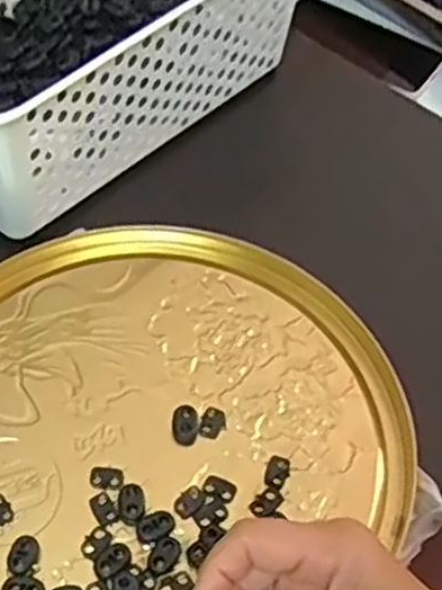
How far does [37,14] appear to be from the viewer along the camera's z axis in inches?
25.91

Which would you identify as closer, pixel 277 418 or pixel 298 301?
pixel 277 418

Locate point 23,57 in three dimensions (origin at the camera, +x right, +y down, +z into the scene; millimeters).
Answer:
(-151, -175, 626)

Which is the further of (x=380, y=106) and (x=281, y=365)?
(x=380, y=106)

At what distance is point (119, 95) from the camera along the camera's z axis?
52.5 cm

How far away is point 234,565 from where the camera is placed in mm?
317

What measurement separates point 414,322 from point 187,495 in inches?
13.93

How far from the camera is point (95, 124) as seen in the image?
525mm

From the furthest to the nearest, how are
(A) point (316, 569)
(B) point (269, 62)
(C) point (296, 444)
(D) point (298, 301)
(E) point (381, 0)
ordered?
(E) point (381, 0)
(B) point (269, 62)
(D) point (298, 301)
(C) point (296, 444)
(A) point (316, 569)

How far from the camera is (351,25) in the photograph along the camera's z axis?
0.884 metres

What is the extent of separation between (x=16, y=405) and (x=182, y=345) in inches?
4.25

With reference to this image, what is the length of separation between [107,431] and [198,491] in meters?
0.065

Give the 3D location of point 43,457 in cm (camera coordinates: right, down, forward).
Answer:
(-10.1, 9.2, 43.5)

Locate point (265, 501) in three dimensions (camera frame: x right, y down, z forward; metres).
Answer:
(0.025, 0.113, 0.427)

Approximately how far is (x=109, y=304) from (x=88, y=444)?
0.319 feet

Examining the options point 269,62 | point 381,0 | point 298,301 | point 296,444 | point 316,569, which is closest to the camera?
point 316,569

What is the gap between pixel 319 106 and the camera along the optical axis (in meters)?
0.684

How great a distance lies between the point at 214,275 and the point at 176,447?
0.414 feet

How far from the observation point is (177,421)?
451 millimetres

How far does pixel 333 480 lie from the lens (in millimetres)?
439

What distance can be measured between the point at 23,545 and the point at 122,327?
15.2cm

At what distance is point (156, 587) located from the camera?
393mm

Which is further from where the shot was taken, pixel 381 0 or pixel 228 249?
pixel 381 0
